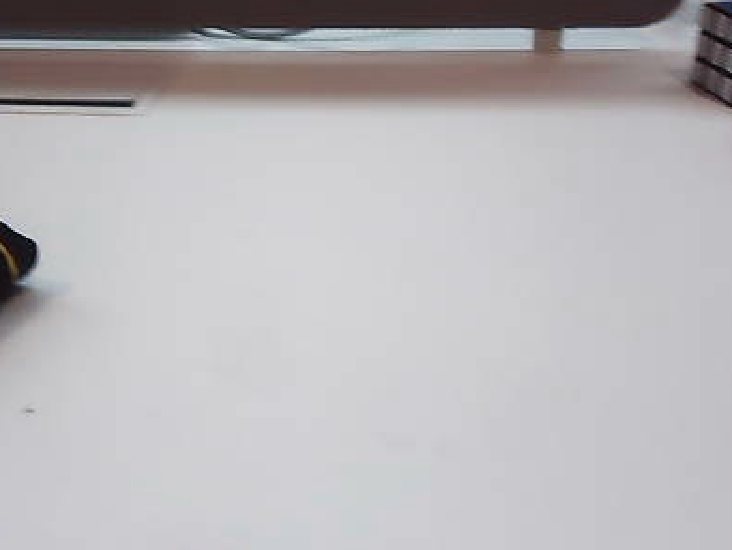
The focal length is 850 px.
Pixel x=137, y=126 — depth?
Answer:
583 millimeters
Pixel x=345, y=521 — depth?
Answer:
289 millimeters
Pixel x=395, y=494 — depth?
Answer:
300 millimeters
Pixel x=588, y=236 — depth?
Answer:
456 millimeters
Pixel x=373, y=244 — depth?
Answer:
448 millimeters
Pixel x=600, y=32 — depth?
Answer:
759 millimeters
